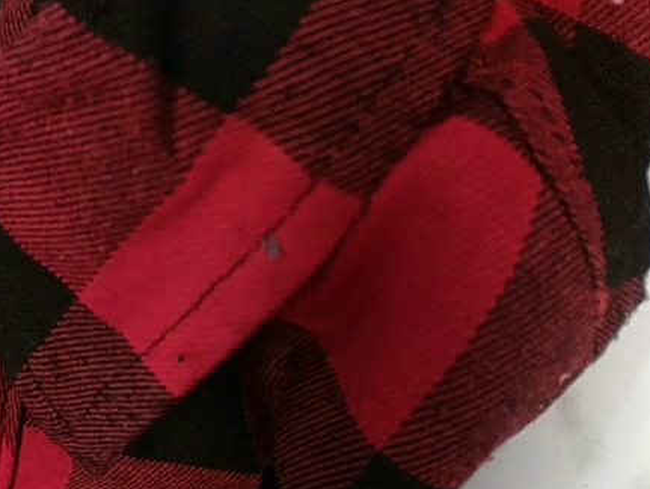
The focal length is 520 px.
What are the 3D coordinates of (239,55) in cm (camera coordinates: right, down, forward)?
(-1.0, -2.2, 5.7)

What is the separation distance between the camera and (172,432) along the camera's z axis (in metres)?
0.08

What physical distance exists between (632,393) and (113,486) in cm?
9.9

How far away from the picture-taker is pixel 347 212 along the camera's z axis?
65mm

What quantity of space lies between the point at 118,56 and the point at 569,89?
0.06 meters

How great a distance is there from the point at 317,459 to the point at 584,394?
2.20 inches

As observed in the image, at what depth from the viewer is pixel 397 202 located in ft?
0.20

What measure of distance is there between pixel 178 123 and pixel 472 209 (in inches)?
1.41

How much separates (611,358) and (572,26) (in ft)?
0.20

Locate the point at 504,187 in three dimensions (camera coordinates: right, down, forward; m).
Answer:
(0.020, -0.006, 0.057)

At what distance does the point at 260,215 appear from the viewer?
2.48 inches

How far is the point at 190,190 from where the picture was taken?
62 millimetres

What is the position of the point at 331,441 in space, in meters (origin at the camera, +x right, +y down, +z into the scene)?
(0.001, 0.025, 0.064)

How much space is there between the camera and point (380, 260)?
0.06 metres

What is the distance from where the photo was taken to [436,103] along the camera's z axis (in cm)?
6.2

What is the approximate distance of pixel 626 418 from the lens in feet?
0.28

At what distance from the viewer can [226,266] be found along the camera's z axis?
0.06 meters

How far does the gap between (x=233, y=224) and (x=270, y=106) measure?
1.5 cm
